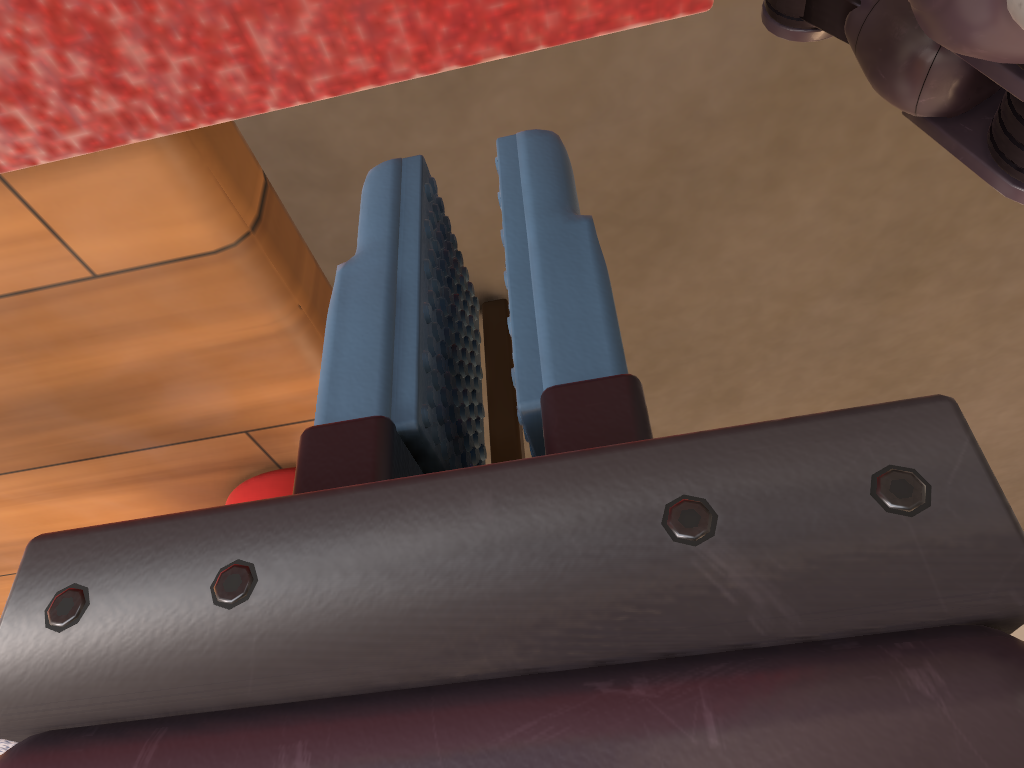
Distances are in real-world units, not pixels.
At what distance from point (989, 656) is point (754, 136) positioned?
3.720 ft

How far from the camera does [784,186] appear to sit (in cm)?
114.6

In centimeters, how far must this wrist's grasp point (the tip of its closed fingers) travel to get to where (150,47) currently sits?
9.0

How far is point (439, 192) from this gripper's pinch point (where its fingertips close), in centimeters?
102.2

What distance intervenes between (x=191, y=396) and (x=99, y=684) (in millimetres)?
215

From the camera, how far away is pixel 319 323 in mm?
249

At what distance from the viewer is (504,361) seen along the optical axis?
1.221 meters

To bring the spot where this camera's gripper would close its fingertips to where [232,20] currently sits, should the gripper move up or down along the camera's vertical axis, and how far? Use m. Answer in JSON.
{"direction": "up", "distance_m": 0.049}

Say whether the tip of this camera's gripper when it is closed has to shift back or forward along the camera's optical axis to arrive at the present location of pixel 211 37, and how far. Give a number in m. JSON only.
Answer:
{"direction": "forward", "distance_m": 0.025}

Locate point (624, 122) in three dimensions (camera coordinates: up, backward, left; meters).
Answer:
(0.378, -1.031, -0.163)

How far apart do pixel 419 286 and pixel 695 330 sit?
138.6 cm

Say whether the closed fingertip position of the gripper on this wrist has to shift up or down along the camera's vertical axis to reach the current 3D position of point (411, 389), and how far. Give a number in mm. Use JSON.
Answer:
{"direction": "down", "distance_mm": 28}

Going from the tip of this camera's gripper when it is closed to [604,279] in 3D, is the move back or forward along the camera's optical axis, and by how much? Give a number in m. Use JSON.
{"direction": "back", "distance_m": 0.038}

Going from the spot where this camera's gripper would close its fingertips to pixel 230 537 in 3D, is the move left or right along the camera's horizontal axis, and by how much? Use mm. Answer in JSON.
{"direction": "left", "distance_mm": 23}

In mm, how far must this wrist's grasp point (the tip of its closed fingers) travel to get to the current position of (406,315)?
40

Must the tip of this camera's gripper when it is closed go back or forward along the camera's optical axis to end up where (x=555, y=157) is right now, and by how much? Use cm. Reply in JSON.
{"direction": "back", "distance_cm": 2.2}

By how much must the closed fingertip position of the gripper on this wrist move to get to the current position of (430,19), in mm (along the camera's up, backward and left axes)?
(51, -25, 13)

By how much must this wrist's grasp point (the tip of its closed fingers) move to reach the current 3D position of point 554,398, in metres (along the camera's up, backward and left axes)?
(-0.029, 0.049, -0.009)

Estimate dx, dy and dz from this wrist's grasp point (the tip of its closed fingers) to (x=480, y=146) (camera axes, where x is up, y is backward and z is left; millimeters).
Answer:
(321, -918, 42)

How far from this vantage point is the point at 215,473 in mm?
309
